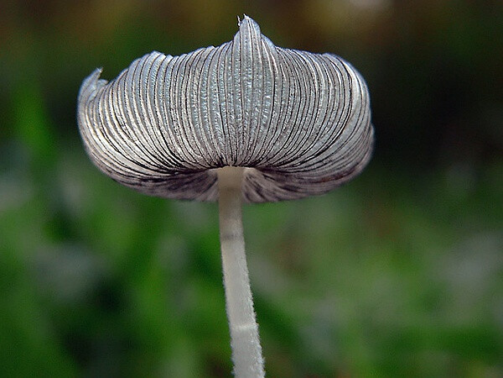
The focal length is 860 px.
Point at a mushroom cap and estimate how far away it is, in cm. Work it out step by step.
Pixel: (229, 122)
Opposite edges: (78, 122), (370, 119)
Apparent span = sqrt((370 - 78)^2 + (122 - 119)^2) = 292 px
Actual span ≈ 2.9 cm
Distance = focal length * actual span / apparent span = 860 * 2.9 / 292 = 8.5 cm
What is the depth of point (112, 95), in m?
0.087
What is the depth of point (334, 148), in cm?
9.0
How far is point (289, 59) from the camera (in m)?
0.085
